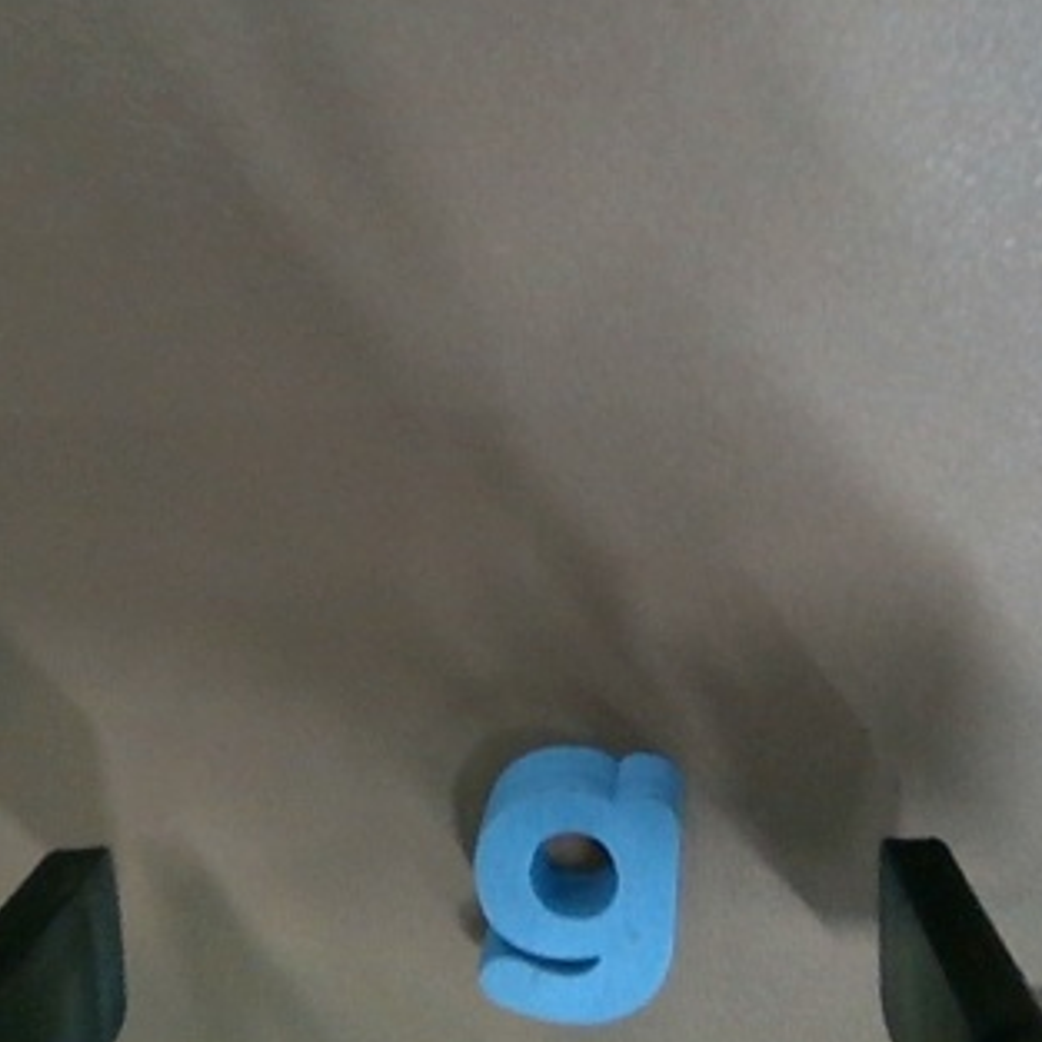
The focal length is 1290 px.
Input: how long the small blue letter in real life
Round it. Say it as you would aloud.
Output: three centimetres
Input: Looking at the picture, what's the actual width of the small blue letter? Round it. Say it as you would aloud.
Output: two centimetres
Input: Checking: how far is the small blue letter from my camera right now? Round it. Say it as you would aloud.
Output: fifteen centimetres
